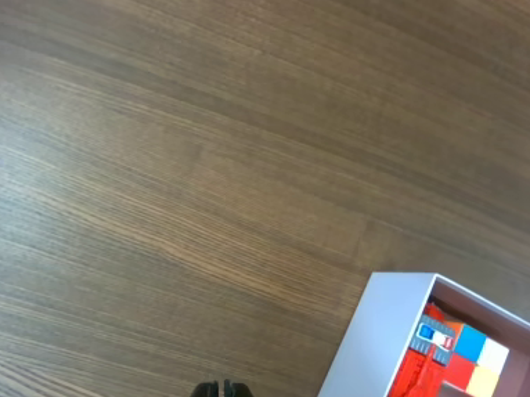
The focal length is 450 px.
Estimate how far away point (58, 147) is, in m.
0.365
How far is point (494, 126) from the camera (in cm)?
43.6
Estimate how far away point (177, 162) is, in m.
0.381
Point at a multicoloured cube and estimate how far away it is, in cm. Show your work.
Pixel: (479, 357)
Opposite edges: (455, 386), (481, 334)
Span in pixels = √((481 − 455)² + (386 − 334)²) = 58 px
Physical span ≈ 4.7 cm
Distance = focal length × physical span / span in pixels = 450 × 4.7 / 58 = 36.5 cm
